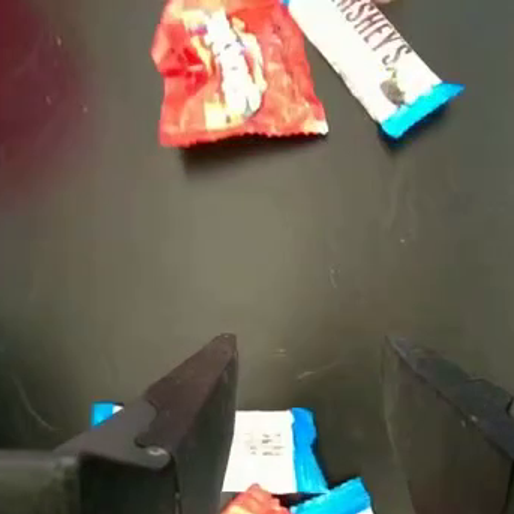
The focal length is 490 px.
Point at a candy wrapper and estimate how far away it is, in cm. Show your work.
Location: (230, 57)
Edge pixels: (162, 74), (306, 62)
Span in the image = √((306 - 162)² + (74 - 62)²) = 144 px
Physical span ≈ 6.5 cm
Distance from the camera = focal length · physical span / span in the image = 490 · 6.5 / 144 = 22.1 cm
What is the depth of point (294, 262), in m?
0.20
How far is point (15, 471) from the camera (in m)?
0.04
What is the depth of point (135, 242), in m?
0.21
